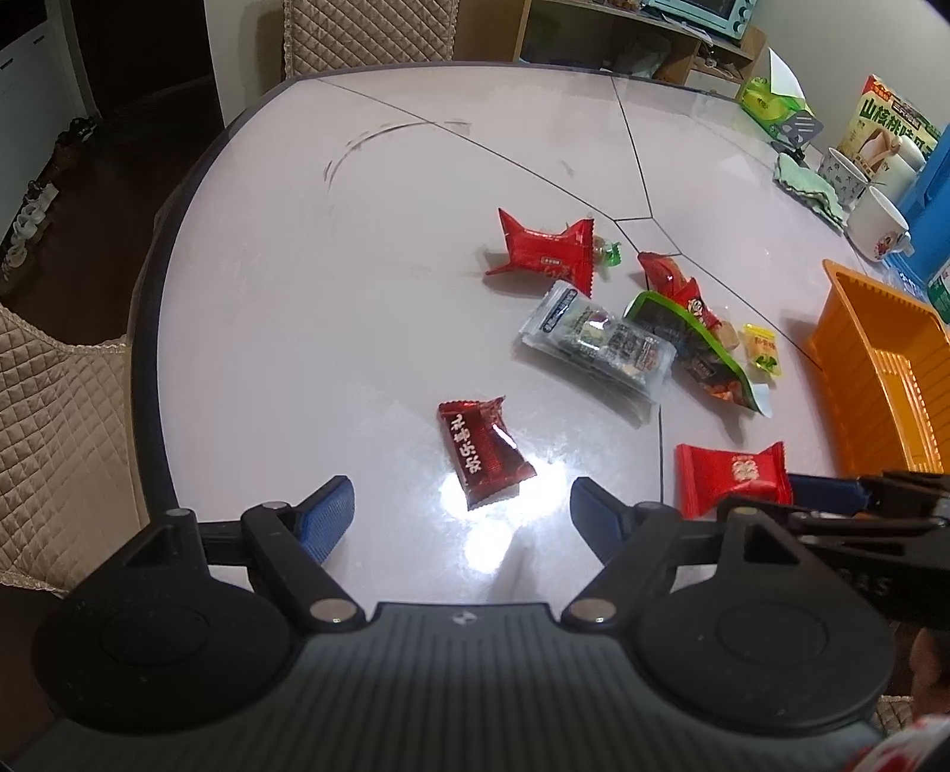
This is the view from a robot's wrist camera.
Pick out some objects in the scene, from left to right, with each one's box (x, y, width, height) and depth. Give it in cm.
1. beige quilted chair: [283, 0, 175, 77]; 77.8 cm
2. dark red snack packet: [438, 397, 98, 112]; 20.2 cm
3. red candy wrapper: [486, 209, 108, 88]; 25.8 cm
4. clear plastic snack packet: [521, 280, 155, 122]; 23.7 cm
5. green snack packet: [624, 291, 148, 126]; 23.7 cm
6. dark red snack packet: [638, 252, 49, 47]; 27.7 cm
7. red candy wrapper: [638, 252, 83, 78]; 27.7 cm
8. dark red snack packet: [670, 278, 51, 52]; 25.6 cm
9. red candy wrapper: [676, 442, 117, 77]; 20.1 cm
10. yellow candy packet: [743, 324, 38, 53]; 26.6 cm
11. green cloth: [774, 153, 72, 79]; 43.1 cm

